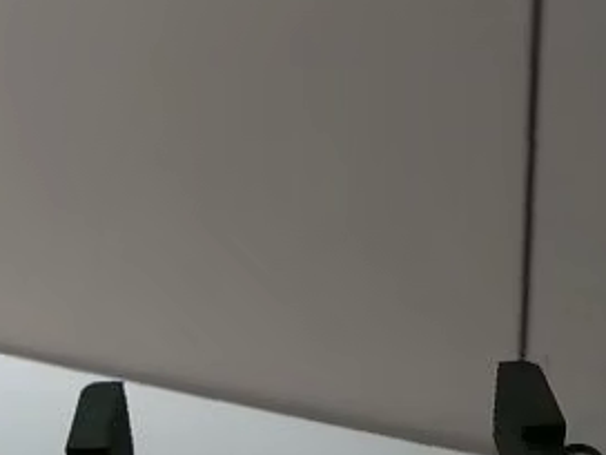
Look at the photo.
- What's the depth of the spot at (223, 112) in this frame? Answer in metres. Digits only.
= 0.525
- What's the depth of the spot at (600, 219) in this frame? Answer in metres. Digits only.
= 0.464
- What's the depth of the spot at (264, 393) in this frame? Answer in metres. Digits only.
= 0.606
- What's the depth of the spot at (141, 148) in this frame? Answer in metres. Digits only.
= 0.560
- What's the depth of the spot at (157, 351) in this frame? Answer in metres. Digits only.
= 0.628
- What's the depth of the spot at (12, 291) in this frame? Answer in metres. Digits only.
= 0.661
